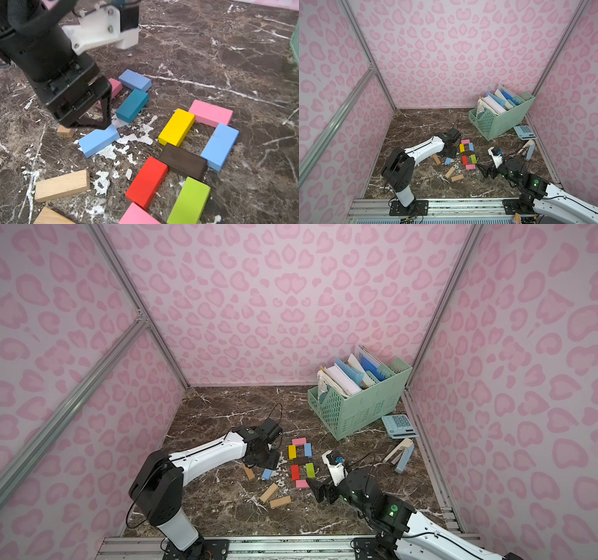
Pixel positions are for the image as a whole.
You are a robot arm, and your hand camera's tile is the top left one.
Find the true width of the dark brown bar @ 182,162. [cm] 3.2
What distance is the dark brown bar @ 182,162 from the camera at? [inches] 11.5
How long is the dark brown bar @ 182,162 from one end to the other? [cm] 6.1
